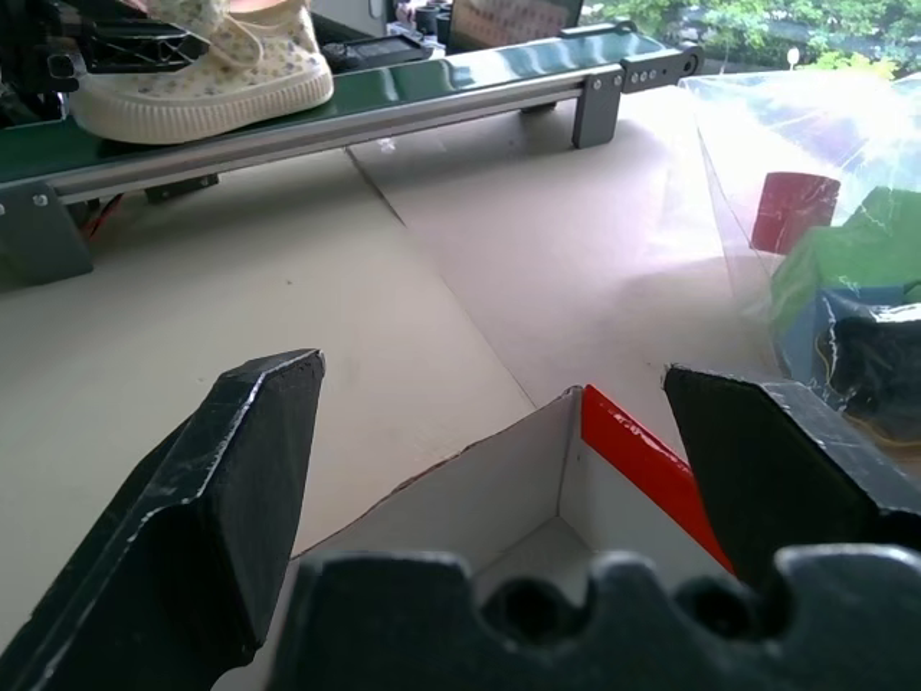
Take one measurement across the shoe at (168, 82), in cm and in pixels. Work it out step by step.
Actual size ≈ 16.9 cm
Edges: (70, 110), (316, 41)
Size in the image = √((316 − 70)² + (110 − 41)²) = 255 px
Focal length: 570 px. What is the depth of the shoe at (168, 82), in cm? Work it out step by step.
Depth = focal length × actual size ÷ size in the image = 570 × 16.9 ÷ 255 = 37.8 cm
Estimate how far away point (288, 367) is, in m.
0.086
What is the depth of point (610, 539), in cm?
21.4
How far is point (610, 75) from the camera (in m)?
0.458
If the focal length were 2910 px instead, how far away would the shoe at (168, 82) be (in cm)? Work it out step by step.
Depth = focal length × actual size ÷ size in the image = 2910 × 16.9 ÷ 255 = 192.9 cm
